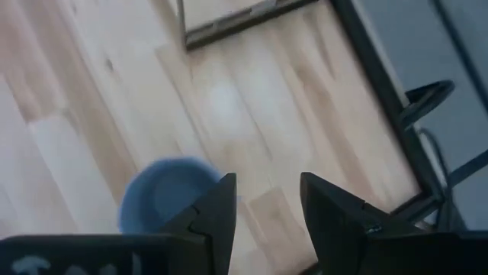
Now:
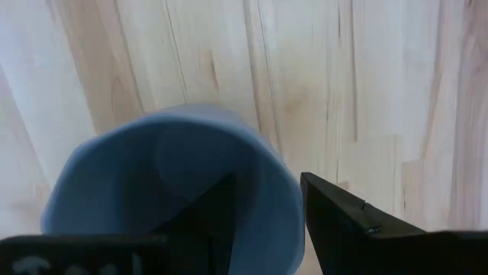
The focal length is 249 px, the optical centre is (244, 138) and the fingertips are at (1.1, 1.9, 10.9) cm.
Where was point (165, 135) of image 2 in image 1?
[159, 182]
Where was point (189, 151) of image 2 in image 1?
[172, 189]
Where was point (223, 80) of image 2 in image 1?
[183, 148]
